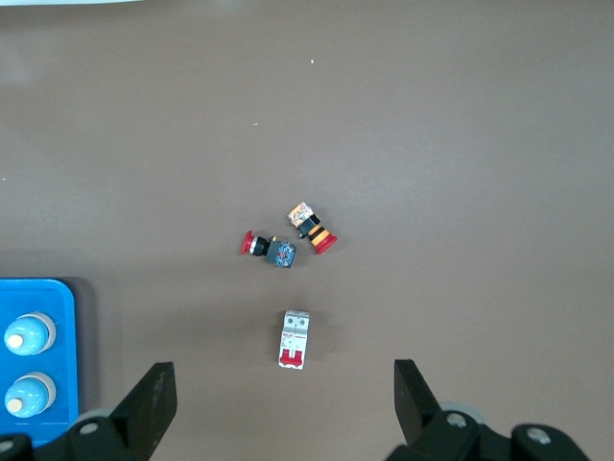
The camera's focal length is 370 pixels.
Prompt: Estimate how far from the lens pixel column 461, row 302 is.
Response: That's 57.6 cm.

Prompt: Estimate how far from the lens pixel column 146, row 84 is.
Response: That's 56.8 cm.

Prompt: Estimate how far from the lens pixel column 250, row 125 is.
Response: That's 56.8 cm.

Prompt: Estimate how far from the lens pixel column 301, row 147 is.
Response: That's 56.8 cm.

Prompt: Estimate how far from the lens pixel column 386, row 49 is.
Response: That's 55.9 cm.

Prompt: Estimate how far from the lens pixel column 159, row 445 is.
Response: That's 59.6 cm.

